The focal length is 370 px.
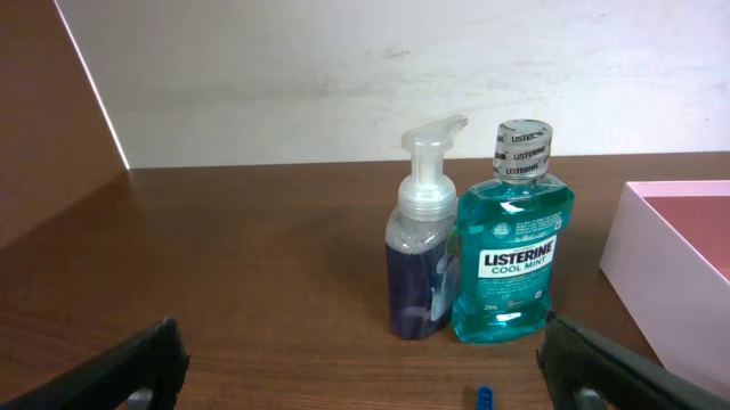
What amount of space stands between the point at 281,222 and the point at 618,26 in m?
0.524

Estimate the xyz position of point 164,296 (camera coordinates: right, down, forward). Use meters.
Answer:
(-0.208, 0.094, 0.380)

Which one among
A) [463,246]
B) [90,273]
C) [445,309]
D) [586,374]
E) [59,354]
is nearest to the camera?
[586,374]

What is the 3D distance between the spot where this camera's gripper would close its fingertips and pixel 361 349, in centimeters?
22.6

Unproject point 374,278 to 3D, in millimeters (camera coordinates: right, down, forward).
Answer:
(9, 74, 379)

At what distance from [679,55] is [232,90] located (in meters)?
0.657

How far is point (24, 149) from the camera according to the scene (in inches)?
20.59

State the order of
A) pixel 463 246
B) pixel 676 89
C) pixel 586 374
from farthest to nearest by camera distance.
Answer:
pixel 676 89
pixel 463 246
pixel 586 374

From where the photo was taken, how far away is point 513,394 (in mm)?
259

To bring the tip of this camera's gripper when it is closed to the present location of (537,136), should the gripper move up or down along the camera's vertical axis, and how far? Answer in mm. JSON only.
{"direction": "up", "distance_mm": 74}

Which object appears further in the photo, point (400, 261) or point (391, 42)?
point (391, 42)

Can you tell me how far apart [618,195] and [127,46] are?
0.758 metres

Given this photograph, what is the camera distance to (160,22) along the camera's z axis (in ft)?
1.843

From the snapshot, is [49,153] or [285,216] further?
[49,153]

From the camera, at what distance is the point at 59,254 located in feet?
1.533

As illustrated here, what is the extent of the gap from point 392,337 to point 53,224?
542mm

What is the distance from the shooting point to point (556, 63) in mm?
527

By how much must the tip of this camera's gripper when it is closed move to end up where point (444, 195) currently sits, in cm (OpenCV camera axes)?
(5.6, -4.1, 16.5)

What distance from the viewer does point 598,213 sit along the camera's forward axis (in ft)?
1.460

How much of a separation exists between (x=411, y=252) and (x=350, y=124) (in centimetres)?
39.4

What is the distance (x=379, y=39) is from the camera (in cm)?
54.0

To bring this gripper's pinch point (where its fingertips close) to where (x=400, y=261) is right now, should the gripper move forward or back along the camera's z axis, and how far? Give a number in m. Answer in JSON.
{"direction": "forward", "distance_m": 0.172}

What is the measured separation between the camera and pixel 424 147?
9.50 inches

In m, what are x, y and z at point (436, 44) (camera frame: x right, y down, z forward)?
(0.102, -0.233, 0.534)

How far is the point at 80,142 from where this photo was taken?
0.605 meters

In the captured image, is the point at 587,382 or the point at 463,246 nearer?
the point at 587,382

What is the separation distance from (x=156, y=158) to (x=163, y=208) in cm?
18.8
